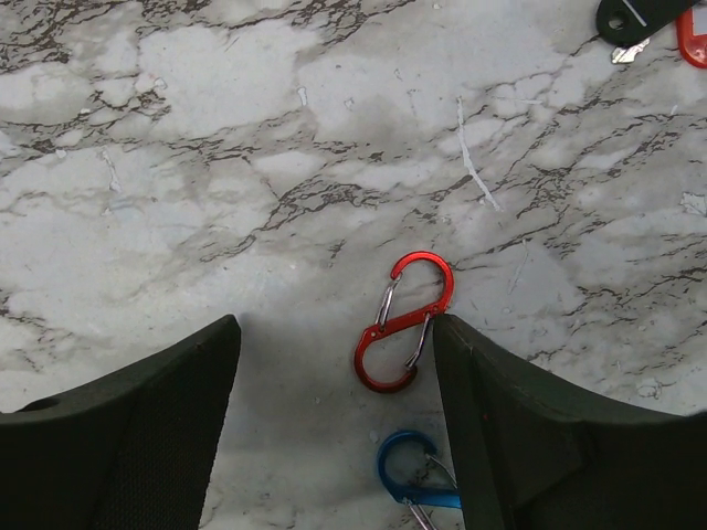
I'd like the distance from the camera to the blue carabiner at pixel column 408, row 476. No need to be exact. 15 centimetres.
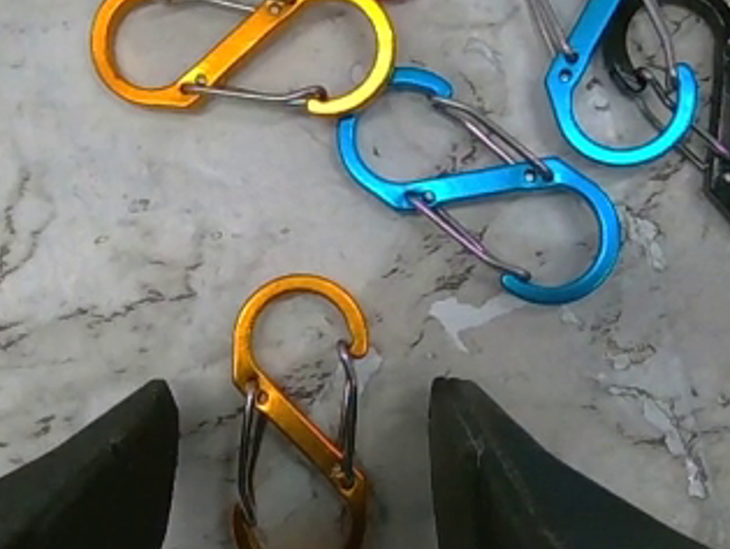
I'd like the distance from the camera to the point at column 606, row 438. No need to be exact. 15 centimetres.
